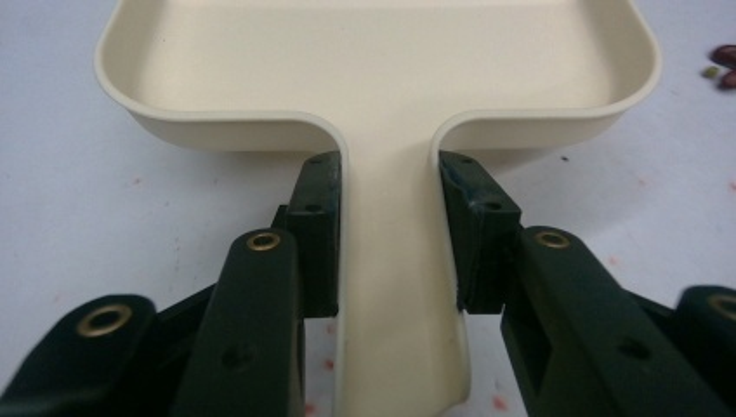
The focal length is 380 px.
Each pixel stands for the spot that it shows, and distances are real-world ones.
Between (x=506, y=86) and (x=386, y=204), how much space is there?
6.2cm

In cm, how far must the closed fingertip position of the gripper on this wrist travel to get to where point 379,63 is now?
5.2

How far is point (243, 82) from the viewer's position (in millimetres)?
127

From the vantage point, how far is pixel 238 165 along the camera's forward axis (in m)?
0.160

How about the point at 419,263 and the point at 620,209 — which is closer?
the point at 419,263

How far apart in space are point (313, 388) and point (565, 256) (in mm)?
95

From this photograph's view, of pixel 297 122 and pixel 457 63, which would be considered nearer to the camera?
pixel 297 122

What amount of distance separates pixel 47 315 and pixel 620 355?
177 millimetres

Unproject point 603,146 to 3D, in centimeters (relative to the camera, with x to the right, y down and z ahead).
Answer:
(9.7, -2.6, 15.5)

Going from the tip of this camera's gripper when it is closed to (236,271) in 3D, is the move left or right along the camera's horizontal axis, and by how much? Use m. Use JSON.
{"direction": "left", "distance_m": 0.025}

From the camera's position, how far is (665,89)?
16.6 centimetres

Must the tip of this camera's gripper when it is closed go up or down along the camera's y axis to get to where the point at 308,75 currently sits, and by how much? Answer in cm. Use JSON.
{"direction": "up", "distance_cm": 4.1}

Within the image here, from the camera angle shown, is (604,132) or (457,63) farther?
(604,132)

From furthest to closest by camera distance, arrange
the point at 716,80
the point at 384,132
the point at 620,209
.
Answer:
1. the point at 716,80
2. the point at 620,209
3. the point at 384,132

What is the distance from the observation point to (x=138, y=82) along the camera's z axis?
121 millimetres

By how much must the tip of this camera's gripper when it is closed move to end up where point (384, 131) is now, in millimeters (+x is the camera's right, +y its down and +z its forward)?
(0, -20, 10)

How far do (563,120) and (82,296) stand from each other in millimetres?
174

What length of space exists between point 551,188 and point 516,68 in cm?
4.9

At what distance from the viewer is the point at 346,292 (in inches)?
3.77

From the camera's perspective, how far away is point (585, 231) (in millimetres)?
141

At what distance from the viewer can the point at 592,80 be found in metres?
0.126

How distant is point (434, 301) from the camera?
0.095 meters

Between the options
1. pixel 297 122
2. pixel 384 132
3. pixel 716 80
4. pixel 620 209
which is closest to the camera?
pixel 297 122

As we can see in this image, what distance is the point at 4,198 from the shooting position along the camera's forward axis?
15.9 cm

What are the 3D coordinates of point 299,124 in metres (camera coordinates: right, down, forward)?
(-0.018, -0.022, 0.097)

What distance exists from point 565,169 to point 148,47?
163 millimetres

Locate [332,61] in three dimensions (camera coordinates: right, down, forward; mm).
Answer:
(-13, -51, 131)
